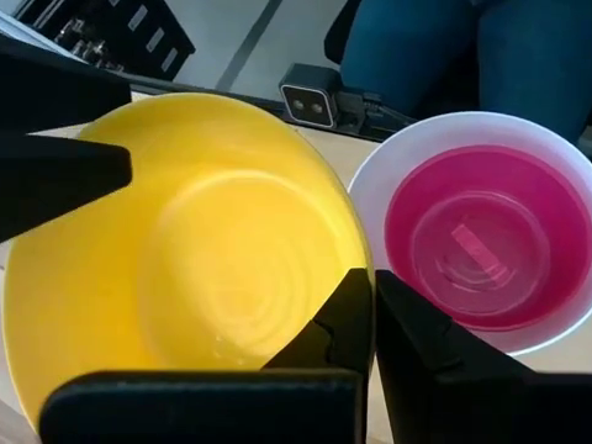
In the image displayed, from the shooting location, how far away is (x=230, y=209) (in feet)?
0.491

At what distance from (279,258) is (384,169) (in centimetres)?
14.9

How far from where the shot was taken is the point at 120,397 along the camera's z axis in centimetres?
3.6

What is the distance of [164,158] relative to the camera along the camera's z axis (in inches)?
5.57

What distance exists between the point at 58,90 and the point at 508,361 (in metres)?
0.148

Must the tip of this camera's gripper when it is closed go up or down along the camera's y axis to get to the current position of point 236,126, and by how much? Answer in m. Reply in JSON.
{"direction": "up", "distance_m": 0.050}

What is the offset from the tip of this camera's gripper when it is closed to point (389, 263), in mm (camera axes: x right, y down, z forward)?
(39, 6, 145)

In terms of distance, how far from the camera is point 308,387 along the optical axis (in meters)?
0.034

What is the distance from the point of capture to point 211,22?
155.0 cm

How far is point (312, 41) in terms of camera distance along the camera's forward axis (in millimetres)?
1335

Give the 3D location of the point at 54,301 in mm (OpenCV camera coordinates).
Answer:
(-82, 27, 144)

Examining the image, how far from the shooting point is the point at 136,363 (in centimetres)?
15.2

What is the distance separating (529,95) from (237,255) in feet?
1.887

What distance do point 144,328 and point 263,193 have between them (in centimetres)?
7.0

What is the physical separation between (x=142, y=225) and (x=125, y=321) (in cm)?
3.7

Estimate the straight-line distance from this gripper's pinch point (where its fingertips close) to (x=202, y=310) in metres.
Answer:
0.076

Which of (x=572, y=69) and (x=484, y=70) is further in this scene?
(x=484, y=70)

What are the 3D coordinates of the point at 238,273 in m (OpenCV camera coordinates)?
(-0.021, 0.019, 0.152)

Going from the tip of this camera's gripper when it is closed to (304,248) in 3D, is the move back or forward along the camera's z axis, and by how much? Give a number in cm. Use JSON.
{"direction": "forward", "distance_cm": 3.4}

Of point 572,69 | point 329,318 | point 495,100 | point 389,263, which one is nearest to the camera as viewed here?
point 329,318

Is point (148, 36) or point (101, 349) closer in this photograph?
point (101, 349)

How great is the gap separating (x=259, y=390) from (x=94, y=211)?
132 mm

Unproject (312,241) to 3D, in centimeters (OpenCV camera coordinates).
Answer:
(0.6, 0.7, 13.9)

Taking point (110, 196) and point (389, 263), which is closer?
point (110, 196)

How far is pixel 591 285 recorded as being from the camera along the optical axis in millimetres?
199

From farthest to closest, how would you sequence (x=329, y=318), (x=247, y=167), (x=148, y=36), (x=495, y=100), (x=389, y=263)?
(x=148, y=36) → (x=495, y=100) → (x=389, y=263) → (x=247, y=167) → (x=329, y=318)

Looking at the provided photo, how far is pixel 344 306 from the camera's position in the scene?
0.080 m
